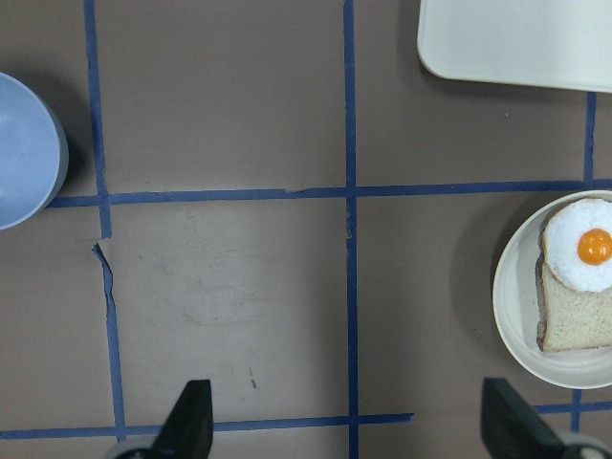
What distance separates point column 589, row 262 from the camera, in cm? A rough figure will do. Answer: 42 cm
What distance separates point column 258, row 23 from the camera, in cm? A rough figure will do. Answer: 42 cm
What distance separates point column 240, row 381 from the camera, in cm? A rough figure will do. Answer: 46 cm
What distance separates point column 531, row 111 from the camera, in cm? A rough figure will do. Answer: 44 cm
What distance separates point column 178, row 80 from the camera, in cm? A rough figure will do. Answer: 42 cm
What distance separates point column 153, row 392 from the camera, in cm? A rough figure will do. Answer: 45 cm
